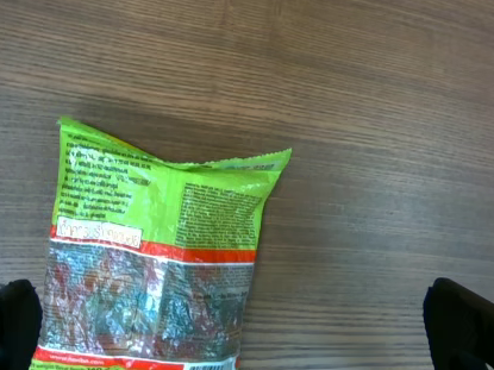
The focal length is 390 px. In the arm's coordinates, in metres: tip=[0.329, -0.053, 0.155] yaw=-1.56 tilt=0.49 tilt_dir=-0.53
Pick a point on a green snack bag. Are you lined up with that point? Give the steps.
Green snack bag: at (155, 224)
Spot straight below the gripper: (170, 212)
Error right in the image ≈ -0.009 m
Error up in the image ≈ -0.007 m
Image right, in the arm's axes = (cos(yaw), sin(yaw)) = (cos(-1.56), sin(-1.56)) = (0.011, -1.000)
Image up, in the arm's axes = (-sin(yaw), cos(yaw)) = (1.000, 0.011)
Move = error right * image right + error up * image up = -0.009 * (0.011, -1.000) + (-0.007) * (1.000, 0.011) = (-0.007, 0.009) m
New position = tip + move = (0.329, -0.053) + (-0.007, 0.009) = (0.322, -0.044) m
Length of the move = sqrt((-0.007)^2 + 0.009^2) = 0.011 m
Lined up (within 0.02 m)? 0.011 < 0.02, so yes
